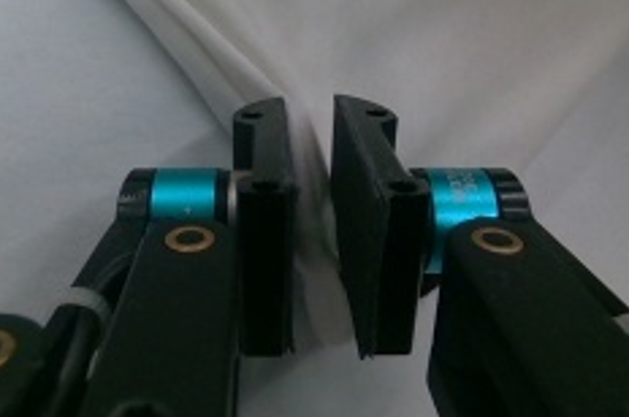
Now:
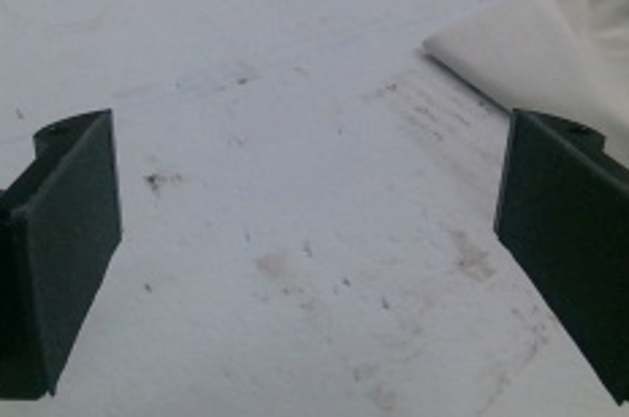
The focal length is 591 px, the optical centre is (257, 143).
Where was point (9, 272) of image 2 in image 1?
on the gripper
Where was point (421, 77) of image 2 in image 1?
out of view
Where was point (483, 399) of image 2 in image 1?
[327, 22]
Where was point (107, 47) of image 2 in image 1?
out of view
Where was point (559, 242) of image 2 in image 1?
on the gripper
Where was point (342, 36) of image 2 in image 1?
out of view
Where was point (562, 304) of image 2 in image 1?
on the gripper
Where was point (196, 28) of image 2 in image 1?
out of view
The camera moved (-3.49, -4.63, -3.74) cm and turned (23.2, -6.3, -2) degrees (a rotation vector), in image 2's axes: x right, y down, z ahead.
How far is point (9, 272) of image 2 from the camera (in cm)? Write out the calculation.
Same point in image 1: it moves with the camera, so can't triangulate
Depth ≈ 7.1 cm
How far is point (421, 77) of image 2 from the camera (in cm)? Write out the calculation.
Same point in image 1: out of view, so can't triangulate
Depth ≈ 30.1 cm
